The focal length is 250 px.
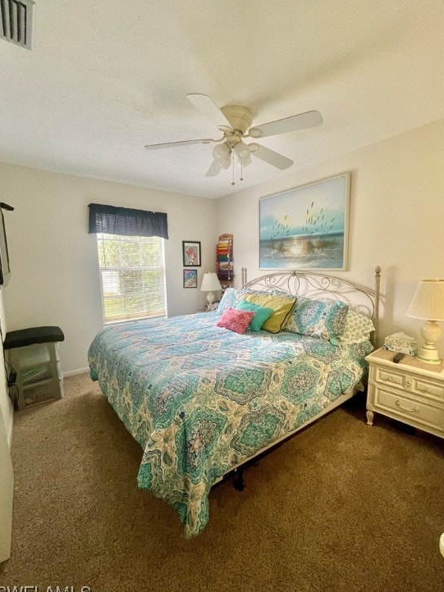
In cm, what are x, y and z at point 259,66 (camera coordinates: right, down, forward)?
(22, -131, 141)

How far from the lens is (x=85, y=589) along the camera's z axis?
1.11m

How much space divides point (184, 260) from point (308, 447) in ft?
10.3

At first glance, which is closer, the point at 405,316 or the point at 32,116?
the point at 32,116

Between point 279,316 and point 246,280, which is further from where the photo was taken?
point 246,280

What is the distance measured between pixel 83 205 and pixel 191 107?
214 centimetres

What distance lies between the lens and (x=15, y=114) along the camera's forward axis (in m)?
1.88

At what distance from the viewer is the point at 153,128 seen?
208 centimetres

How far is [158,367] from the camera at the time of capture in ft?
5.53

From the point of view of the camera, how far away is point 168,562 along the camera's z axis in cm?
120

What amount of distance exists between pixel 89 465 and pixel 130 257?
2.61 metres

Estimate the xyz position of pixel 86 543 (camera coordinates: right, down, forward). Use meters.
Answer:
(-0.70, 1.29, 1.30)

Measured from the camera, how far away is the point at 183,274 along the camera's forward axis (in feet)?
13.6

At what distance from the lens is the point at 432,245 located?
206cm

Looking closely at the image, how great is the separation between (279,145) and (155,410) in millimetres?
2503

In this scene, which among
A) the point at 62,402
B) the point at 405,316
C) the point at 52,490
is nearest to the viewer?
the point at 52,490

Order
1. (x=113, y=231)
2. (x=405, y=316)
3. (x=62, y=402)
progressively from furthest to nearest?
(x=113, y=231) > (x=62, y=402) > (x=405, y=316)

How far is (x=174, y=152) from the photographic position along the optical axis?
2534 mm

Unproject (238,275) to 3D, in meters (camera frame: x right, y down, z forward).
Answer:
(0.27, -0.32, 4.04)

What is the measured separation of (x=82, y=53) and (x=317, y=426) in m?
3.05

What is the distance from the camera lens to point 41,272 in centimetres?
303

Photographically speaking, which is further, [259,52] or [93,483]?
[93,483]

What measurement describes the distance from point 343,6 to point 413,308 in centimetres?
185
